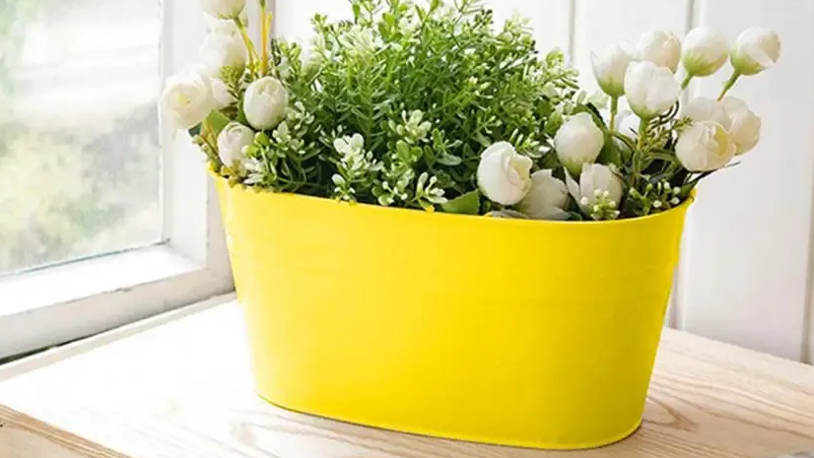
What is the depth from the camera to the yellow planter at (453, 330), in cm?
85.4
